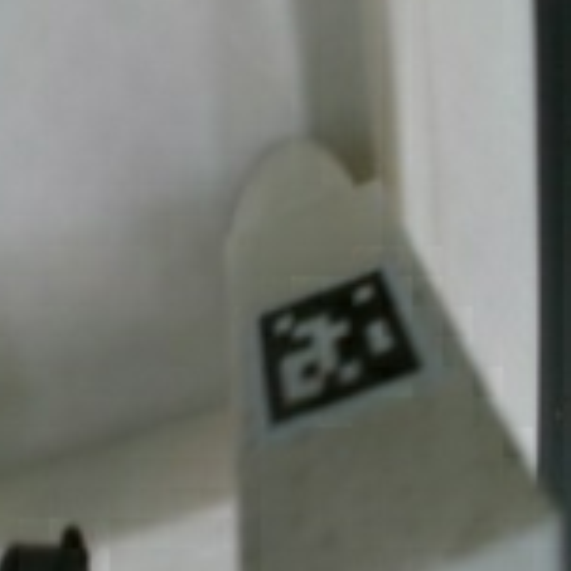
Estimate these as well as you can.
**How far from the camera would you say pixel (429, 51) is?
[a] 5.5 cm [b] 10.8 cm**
[b] 10.8 cm

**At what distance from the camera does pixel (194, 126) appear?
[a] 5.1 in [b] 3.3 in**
[a] 5.1 in

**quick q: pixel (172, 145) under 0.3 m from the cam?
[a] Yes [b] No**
[a] Yes

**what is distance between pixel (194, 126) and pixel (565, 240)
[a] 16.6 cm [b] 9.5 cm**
[b] 9.5 cm

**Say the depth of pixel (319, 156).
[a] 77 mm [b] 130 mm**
[b] 130 mm

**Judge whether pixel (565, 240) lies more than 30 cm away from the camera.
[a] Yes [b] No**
[b] No

